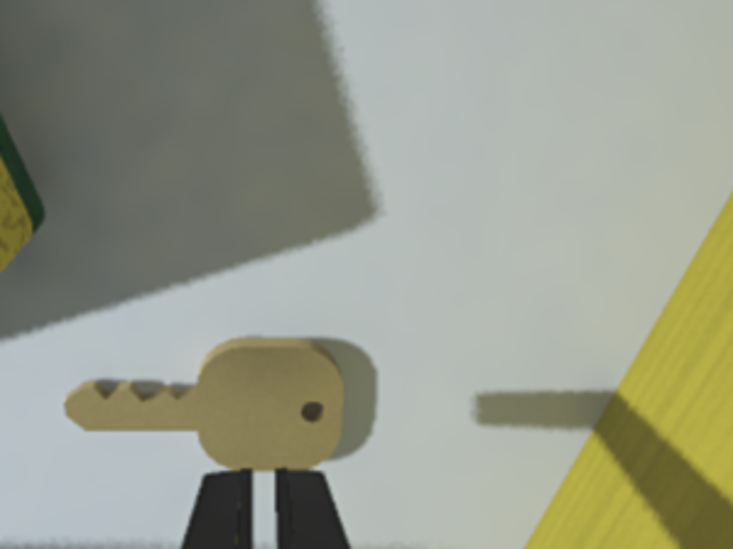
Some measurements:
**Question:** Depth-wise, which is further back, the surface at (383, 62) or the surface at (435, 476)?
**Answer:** I'd go with the surface at (435, 476).

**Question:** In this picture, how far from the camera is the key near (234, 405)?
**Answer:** That's 0.122m.

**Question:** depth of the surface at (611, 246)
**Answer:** 0.124m, roughly.

